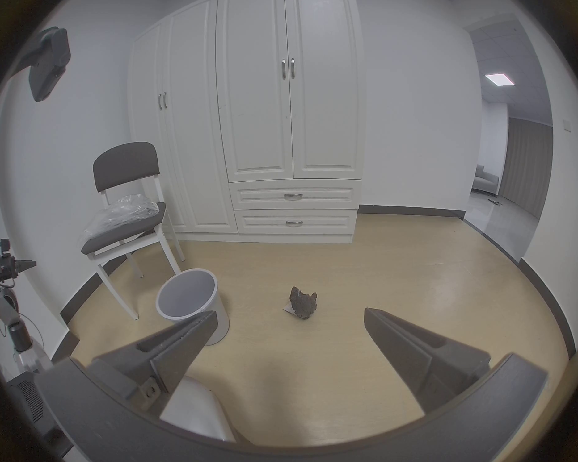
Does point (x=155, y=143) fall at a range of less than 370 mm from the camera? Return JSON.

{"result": false}

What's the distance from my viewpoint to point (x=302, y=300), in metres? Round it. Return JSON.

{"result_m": 0.53}

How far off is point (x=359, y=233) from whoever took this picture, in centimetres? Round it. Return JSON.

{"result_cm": 118}

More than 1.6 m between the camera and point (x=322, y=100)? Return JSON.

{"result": false}

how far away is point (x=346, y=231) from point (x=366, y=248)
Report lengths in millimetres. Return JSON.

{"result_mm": 189}

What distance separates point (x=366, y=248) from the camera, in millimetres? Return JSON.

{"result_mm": 1014}

